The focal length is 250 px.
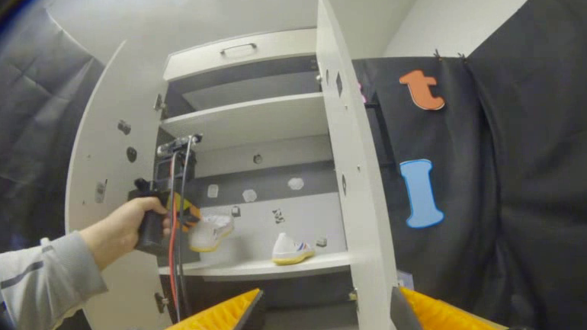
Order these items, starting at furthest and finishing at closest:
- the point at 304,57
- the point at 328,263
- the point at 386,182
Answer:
the point at 386,182, the point at 304,57, the point at 328,263

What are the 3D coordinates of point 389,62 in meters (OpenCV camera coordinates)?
(0.490, -0.651, 1.141)

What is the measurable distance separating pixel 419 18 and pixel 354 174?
2.10 meters

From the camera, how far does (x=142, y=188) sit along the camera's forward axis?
1.397 ft

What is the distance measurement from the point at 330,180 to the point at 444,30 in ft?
5.04

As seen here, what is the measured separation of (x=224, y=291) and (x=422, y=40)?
2.21 metres

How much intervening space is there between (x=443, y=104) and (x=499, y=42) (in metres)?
0.55

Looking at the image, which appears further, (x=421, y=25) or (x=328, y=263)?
(x=421, y=25)

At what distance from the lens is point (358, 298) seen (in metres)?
0.38

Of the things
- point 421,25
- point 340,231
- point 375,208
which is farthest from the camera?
point 421,25

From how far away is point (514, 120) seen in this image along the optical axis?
2.463 ft

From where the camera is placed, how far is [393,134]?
1006mm

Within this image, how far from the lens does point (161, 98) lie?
25.36 inches

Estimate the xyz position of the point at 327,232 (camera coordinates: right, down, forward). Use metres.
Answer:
(0.109, 0.250, 0.765)

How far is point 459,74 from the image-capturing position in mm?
1040

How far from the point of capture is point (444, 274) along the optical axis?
0.79 meters

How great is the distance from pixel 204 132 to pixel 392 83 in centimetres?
90.9

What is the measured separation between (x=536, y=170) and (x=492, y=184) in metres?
0.26

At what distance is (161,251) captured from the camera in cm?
33.8

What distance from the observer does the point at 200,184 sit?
2.812 feet

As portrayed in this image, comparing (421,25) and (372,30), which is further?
(372,30)

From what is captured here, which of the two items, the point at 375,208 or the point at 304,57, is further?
the point at 304,57

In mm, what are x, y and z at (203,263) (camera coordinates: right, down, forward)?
(-335, 383, 761)
